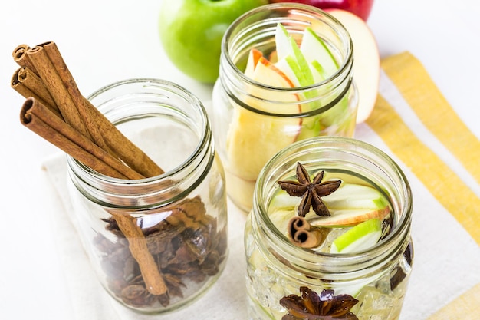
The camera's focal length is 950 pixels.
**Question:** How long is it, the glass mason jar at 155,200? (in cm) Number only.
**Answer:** 11.9

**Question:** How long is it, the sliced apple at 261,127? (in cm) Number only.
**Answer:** 6.7

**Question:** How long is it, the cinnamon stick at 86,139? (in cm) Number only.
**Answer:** 13.2

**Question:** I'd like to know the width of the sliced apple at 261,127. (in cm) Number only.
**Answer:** 3.5

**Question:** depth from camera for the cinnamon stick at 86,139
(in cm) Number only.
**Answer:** 45.0

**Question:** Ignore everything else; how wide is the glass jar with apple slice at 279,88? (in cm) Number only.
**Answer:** 8.2

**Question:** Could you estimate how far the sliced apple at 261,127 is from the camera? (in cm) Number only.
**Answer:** 51.1

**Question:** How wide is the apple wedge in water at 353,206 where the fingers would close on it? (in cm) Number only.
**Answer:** 2.0

